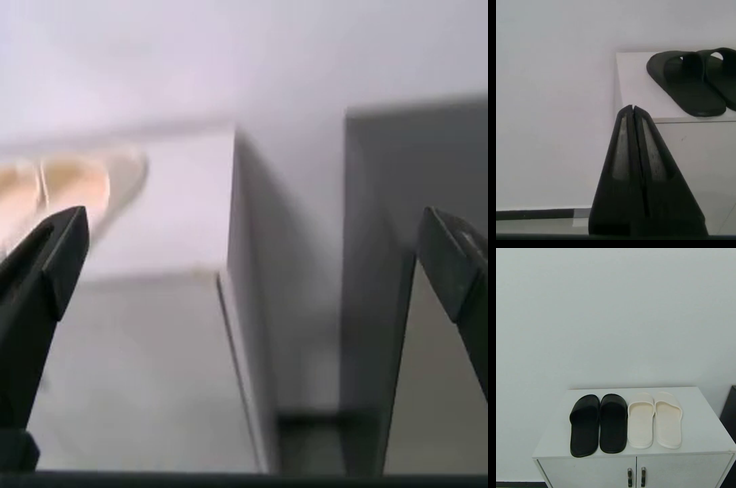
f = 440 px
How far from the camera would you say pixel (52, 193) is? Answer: 19.8 in
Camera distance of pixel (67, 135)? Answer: 24.0 in
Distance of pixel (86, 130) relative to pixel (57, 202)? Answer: 6.5 in
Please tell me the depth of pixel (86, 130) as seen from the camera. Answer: 24.0 in
